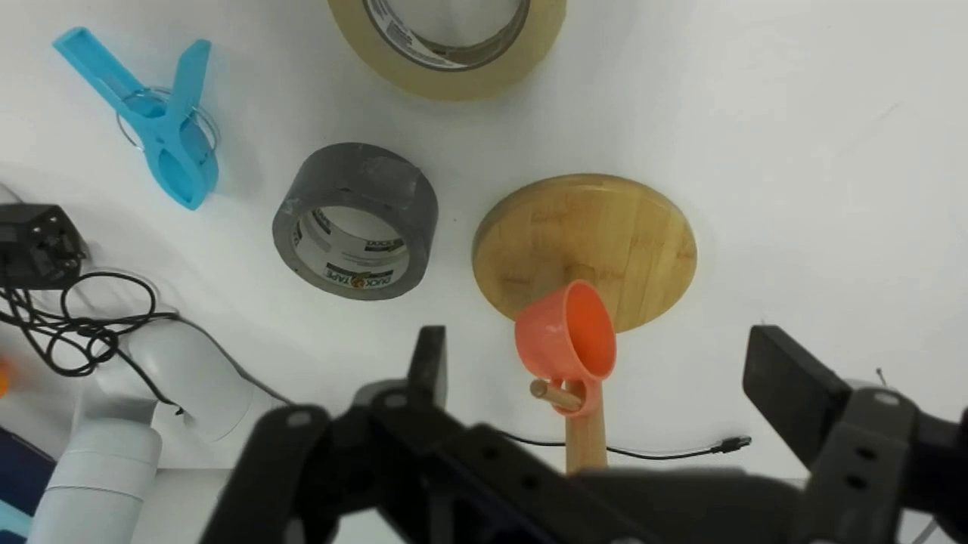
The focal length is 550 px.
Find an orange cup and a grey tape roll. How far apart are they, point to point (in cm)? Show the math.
Orange cup: at (563, 326), depth ≈ 29.5 cm
Grey tape roll: at (361, 265), depth ≈ 40.0 cm
Difference in the image plane ≈ 13.5 cm
Depth difference = 40.0 − 29.5 = 10.5 cm
Straight-line distance = √(difference in the image plane² + depth difference²) = √(13.5² + 10.5²) = 17.1 cm
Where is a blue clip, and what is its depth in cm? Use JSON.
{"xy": [179, 153], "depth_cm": 34.7}
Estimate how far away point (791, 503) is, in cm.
8.5
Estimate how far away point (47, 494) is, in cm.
42.8
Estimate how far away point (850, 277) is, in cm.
40.7
